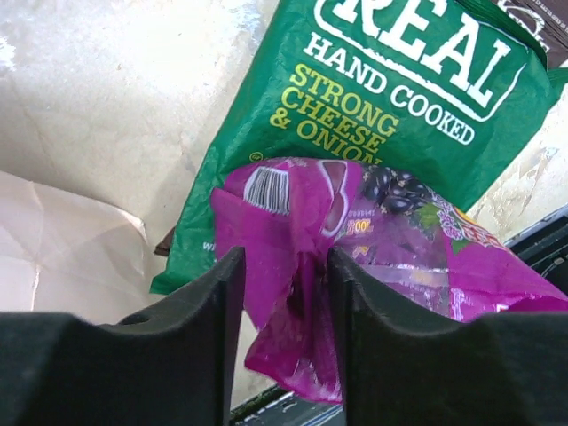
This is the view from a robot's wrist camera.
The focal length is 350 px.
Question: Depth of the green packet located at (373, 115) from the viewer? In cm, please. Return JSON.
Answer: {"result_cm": 19.7}

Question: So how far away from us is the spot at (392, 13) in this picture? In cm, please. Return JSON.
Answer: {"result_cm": 18.1}

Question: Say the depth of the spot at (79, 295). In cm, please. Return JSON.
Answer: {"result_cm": 18.0}

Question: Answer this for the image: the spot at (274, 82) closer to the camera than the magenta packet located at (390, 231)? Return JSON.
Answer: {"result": false}

